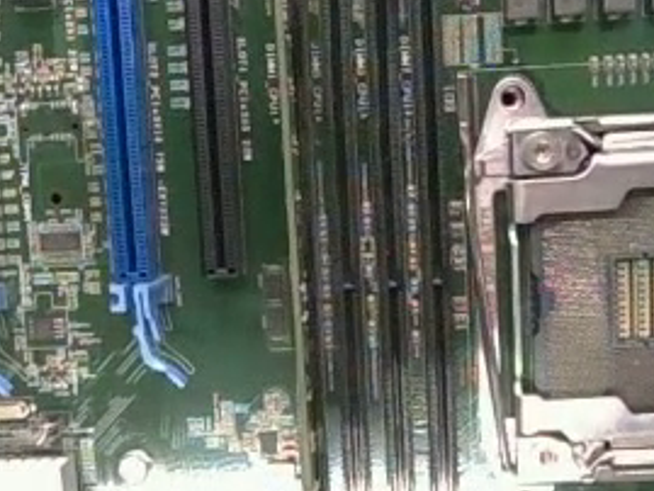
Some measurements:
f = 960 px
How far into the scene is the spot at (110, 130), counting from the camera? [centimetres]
21.7 cm

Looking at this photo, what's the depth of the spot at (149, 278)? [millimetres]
218 mm

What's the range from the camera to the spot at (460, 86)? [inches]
8.6 in

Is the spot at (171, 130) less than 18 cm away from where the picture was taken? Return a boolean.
False

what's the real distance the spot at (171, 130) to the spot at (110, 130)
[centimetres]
1.5 cm

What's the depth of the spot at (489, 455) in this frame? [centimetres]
22.6 cm

